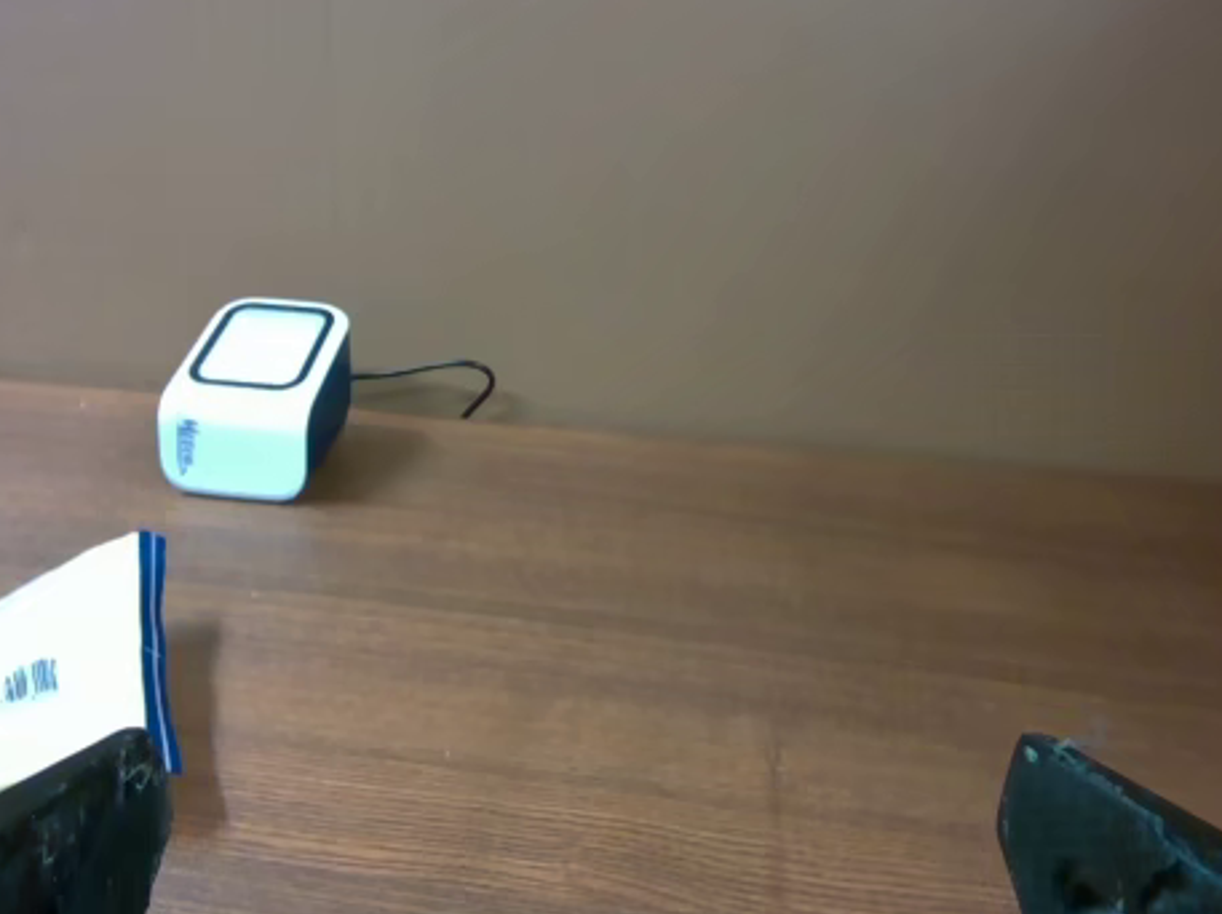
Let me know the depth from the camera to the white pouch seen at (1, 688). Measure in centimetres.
29.6 cm, roughly.
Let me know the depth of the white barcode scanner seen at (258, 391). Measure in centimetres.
50.0 cm, roughly.
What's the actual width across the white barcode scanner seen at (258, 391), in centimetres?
Maybe 10.6 cm.
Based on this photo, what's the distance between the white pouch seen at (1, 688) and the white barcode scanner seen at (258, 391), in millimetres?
approx 235 mm
